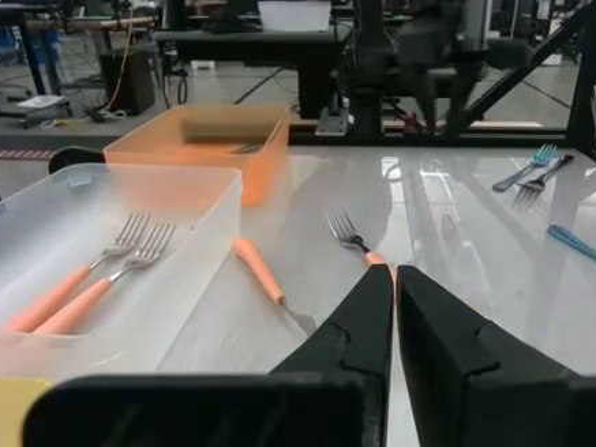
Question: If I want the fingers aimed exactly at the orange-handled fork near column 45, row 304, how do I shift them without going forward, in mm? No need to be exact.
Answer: 249 left, 131 down

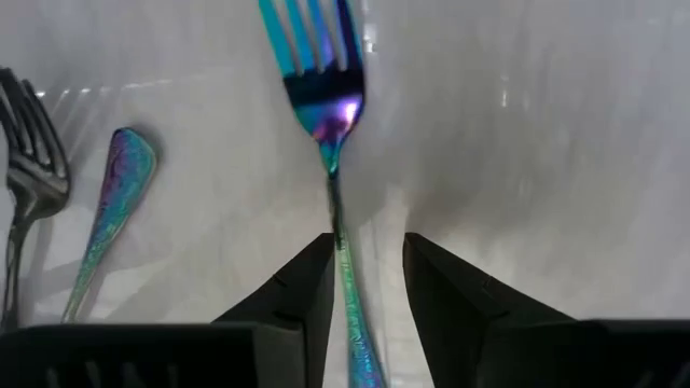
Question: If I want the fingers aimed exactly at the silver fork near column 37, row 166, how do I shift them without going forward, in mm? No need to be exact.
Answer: 123 left, 19 up

